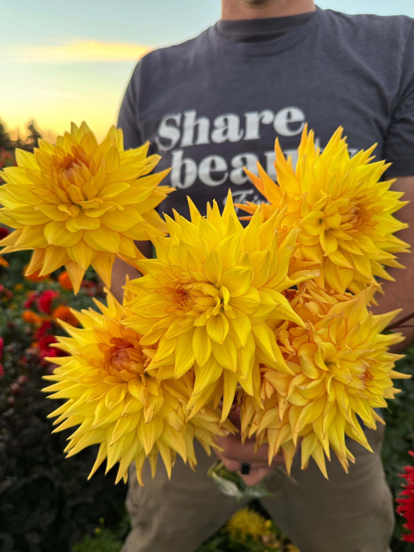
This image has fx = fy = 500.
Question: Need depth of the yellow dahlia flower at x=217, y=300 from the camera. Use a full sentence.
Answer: As far as I can tell, the yellow dahlia flower at x=217, y=300 is 49.7 centimeters from the camera.

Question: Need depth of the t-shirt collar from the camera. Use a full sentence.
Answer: As far as I can tell, the t-shirt collar is 98.5 centimeters from the camera.

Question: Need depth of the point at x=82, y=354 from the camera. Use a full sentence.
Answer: As far as I can tell, the point at x=82, y=354 is 57.4 centimeters from the camera.

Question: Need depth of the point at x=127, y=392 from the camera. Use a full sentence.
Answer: As far as I can tell, the point at x=127, y=392 is 55.8 centimeters from the camera.

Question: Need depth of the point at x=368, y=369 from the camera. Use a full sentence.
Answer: As far as I can tell, the point at x=368, y=369 is 55.0 centimeters from the camera.

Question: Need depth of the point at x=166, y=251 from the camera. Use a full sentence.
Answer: As far as I can tell, the point at x=166, y=251 is 50.0 centimeters from the camera.

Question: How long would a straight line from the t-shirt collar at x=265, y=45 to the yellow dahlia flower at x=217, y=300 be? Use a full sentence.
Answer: The actual distance between the t-shirt collar at x=265, y=45 and the yellow dahlia flower at x=217, y=300 is close to 68.7 centimeters.

